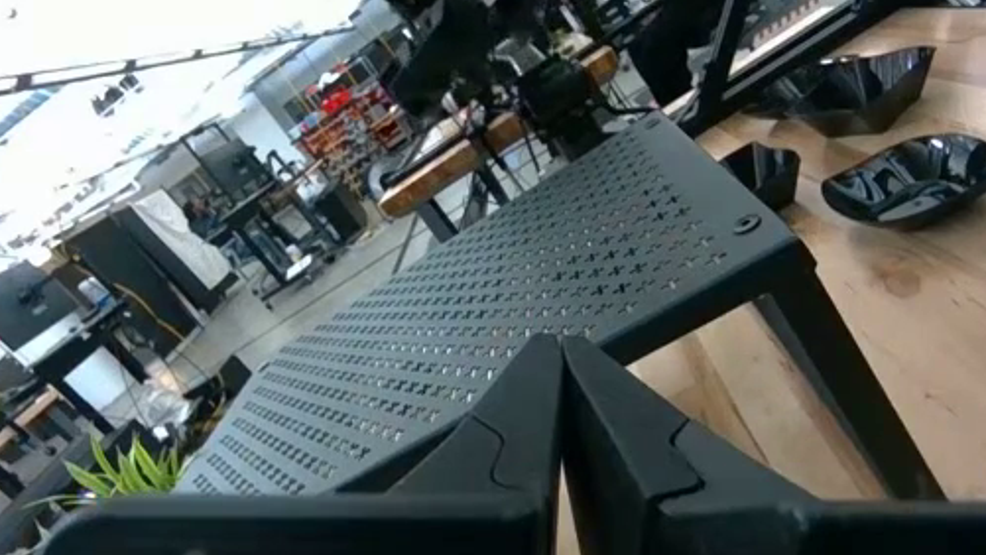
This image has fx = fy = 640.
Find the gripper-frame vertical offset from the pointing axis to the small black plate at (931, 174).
Down by 0.9 in.

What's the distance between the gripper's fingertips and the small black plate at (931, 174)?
14.2 in.

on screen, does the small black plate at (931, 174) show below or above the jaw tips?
Above.

